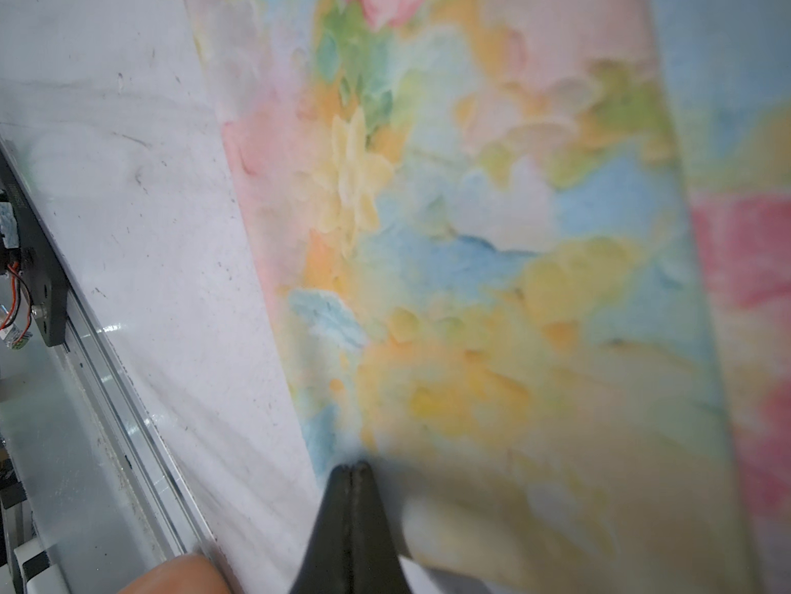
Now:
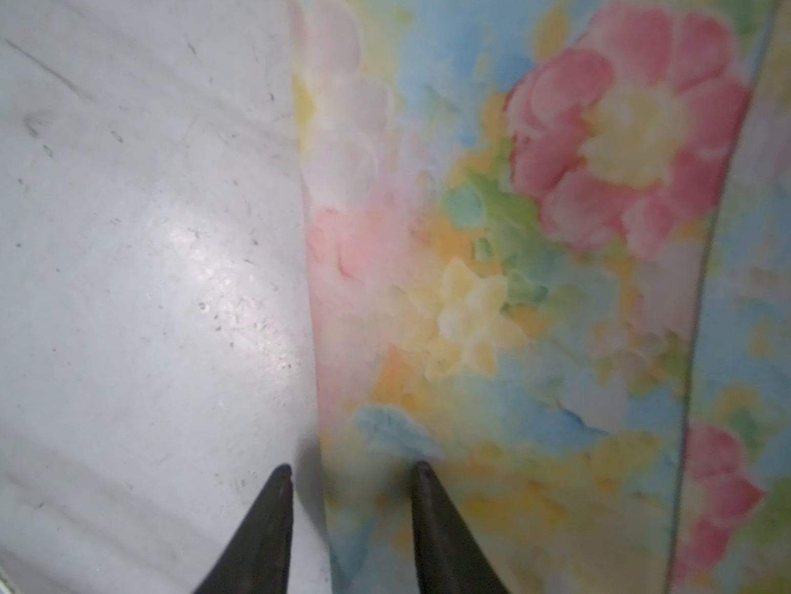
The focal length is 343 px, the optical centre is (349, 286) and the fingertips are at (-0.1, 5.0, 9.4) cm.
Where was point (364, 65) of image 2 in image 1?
out of view
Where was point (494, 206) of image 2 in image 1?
[340, 35]
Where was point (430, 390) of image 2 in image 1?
[348, 268]
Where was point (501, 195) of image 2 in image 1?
[341, 18]
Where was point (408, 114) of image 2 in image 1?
[271, 8]
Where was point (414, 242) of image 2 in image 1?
[303, 123]
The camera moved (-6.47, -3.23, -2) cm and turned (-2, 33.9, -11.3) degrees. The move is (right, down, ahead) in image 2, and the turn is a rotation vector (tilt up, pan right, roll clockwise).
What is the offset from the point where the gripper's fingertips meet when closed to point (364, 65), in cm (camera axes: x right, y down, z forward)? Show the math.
Same point in image 1: out of view, so can't triangulate
Depth by eye: about 7.7 cm
Right of the camera: about 0.3 cm
Down from the camera: about -4.7 cm
Offset = (right, down, depth) - fingertips = (0.3, -4.7, 7.7) - (-0.1, 5.0, 9.4) = (0.4, -9.7, -1.7) cm
Between the fingers? no
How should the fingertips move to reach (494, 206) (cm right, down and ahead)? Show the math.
Same point in image 1: (340, 35)
Lens distortion: small
With the camera's turn undone = (340, 35) rotated by (2, -33.9, 11.3) degrees = (172, -48)
Shift in x = 172 - 494 = -322 px
Pixels from centre = 172 - 349 = -177 px
Depth = (focal length * move right - pixels from centre * move ahead) / shift = (343 * (-6.47) - (-177) * (-2)) / (-322) = (-2219.21 - 354) / (-322) = -2573.21 / (-322) = 8.0 cm
Right of the camera: about 3.4 cm
Down from the camera: about -1.7 cm
Offset = (right, down, depth) - fingertips = (3.4, -1.7, 8.0) - (-0.1, 5.0, 9.4) = (3.5, -6.7, -1.4) cm
Between the fingers? no
